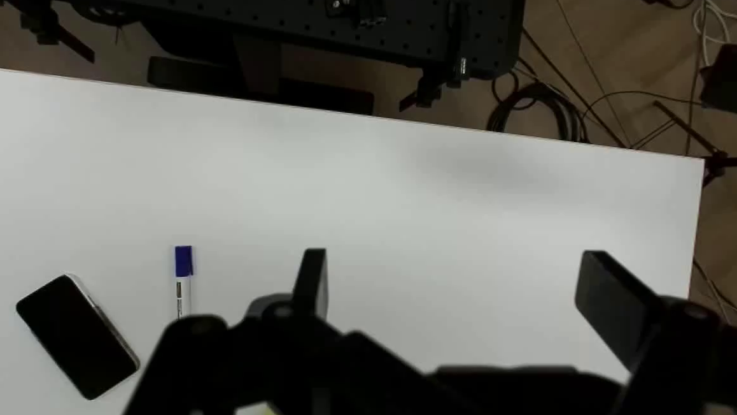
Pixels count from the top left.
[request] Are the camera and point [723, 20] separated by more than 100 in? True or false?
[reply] false
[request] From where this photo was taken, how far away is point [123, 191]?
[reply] 22.3 in
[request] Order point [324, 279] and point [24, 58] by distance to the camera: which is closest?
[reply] point [324, 279]
